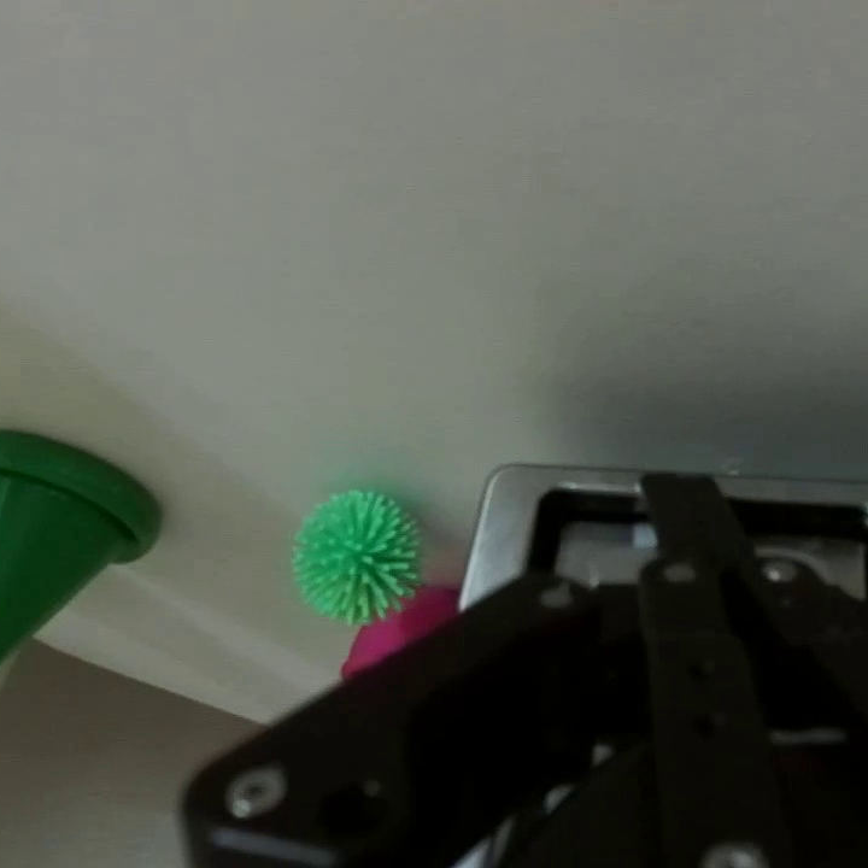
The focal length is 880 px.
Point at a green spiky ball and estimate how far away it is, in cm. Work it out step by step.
Pixel: (358, 540)
Opposite edges: (355, 491), (355, 623)
Size in pixels = 623 − 491 = 132 px
True size ≈ 3.8 cm
Distance = focal length × true size ÷ size in pixels = 880 × 3.8 ÷ 132 = 25.3 cm
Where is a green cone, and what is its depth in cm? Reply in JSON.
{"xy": [58, 516], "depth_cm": 28.0}
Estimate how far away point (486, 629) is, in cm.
11.2
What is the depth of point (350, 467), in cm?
25.7
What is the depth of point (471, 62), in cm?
14.0
